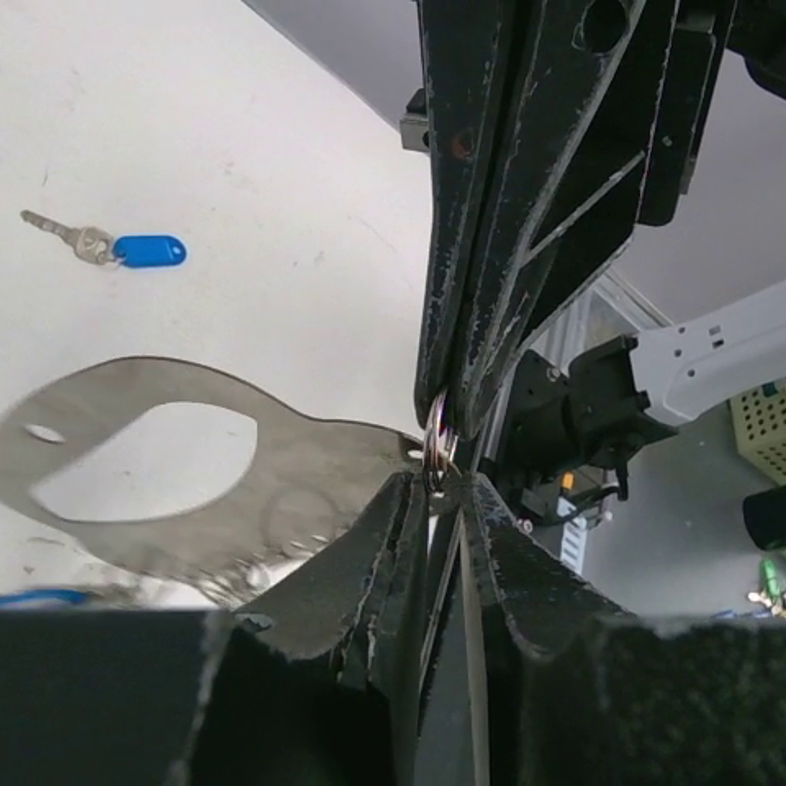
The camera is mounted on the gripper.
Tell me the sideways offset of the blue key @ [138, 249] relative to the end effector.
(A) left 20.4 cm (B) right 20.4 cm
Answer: (A) left 20.4 cm
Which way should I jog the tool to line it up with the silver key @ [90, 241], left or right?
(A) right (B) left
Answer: (B) left
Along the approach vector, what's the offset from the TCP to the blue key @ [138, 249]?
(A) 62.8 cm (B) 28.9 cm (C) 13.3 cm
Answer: (B) 28.9 cm
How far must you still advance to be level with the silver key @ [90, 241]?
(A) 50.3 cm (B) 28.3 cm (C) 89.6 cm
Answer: (B) 28.3 cm
